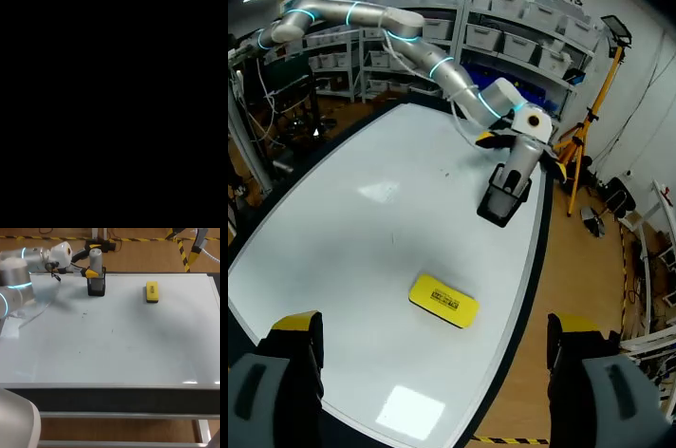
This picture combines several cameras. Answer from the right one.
Question: distance from camera to the probe at (x=520, y=158)? Use a full sentence.
Answer: The probe at (x=520, y=158) appears at a camera distance of 30.1 cm.

Question: Q: distance between the probe at (x=520, y=158) and the eraser at (x=445, y=301)? Use a full sentence.
Answer: The probe at (x=520, y=158) and the eraser at (x=445, y=301) are 25.8 cm apart.

Question: Tell me whether the eraser at (x=445, y=301) is closer to the camera than the spot at (x=568, y=212).
Answer: Yes

Question: Say the depth of the spot at (x=385, y=345). Use a full sentence.
Answer: The z-distance from the camera to the spot at (x=385, y=345) is 26.1 cm.

Question: So how far is the spot at (x=393, y=60) from the spot at (x=499, y=326)? Use a full sentence.
Answer: The spot at (x=499, y=326) lies at a distance from the spot at (x=393, y=60) of about 237.2 cm.

Question: I'd like the distance from the camera to the spot at (x=301, y=98). Use a full sentence.
Answer: The spot at (x=301, y=98) has a depth from the camera of 115.4 cm.

Question: What depth does the camera see the spot at (x=499, y=326) at? Use a full sentence.
Answer: The camera is separated from the spot at (x=499, y=326) by 31.1 cm.

Question: Report the point-to-point distance between the spot at (x=385, y=345) and the spot at (x=301, y=98). Use a full sentence.
Answer: Taking depth into account, the spot at (x=385, y=345) and the spot at (x=301, y=98) are 203.8 cm apart.

